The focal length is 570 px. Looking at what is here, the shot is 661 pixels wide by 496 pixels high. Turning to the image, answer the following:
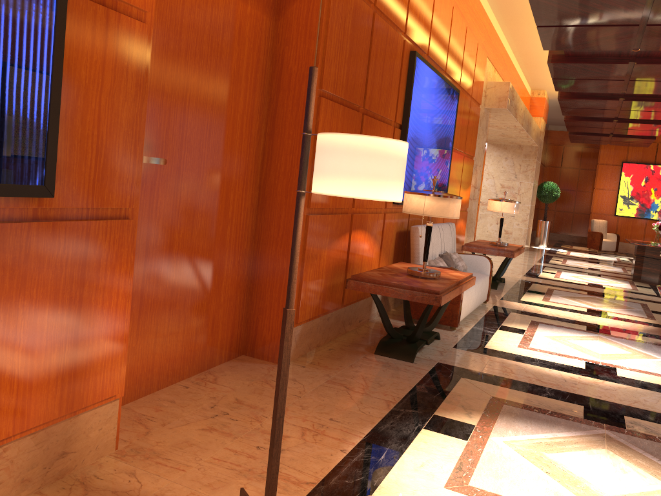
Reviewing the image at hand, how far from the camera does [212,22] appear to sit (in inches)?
129

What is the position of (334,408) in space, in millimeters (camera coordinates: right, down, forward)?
(24, 1048, 3270)

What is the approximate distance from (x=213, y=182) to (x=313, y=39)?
3.83 ft

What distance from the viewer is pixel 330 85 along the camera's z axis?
12.9 ft

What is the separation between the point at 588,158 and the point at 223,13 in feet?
65.3

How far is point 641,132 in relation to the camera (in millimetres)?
14067

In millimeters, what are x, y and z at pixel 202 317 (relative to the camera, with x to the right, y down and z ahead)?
(-796, 573, 3555)

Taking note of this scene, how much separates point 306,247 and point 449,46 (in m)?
3.87

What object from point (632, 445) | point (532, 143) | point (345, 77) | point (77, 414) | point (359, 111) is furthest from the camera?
point (532, 143)

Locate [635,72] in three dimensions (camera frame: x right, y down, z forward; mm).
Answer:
(4366, -2181, 8187)

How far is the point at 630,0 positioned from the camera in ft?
17.8

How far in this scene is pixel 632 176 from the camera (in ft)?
59.2

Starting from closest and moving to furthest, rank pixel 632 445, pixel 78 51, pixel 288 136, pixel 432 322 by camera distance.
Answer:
1. pixel 78 51
2. pixel 632 445
3. pixel 288 136
4. pixel 432 322

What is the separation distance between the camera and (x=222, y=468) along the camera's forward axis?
248 cm

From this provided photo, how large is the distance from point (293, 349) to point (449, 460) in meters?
1.54

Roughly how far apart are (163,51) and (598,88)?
8.59 metres

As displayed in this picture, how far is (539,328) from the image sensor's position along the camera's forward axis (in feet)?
19.4

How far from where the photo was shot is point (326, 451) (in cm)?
274

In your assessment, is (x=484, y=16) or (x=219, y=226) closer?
(x=219, y=226)

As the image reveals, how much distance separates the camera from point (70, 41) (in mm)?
2005

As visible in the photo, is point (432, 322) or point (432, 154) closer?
point (432, 322)

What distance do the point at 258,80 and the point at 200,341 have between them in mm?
1729

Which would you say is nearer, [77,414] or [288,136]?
[77,414]
